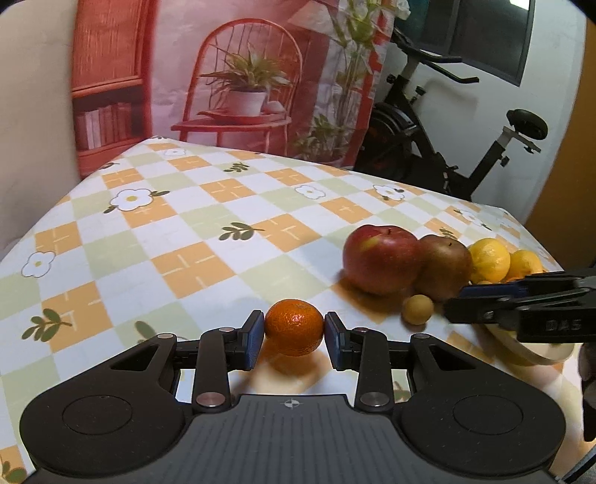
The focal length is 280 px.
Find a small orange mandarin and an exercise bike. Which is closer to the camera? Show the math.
Small orange mandarin: pixel (292, 321), depth ≈ 14.2 cm
Exercise bike: pixel (386, 155), depth ≈ 134.1 cm
Compare the depths: 14.2 < 134.1
Answer: small orange mandarin
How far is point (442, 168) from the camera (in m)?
1.016
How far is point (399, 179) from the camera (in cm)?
136.1
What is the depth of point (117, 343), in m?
0.155
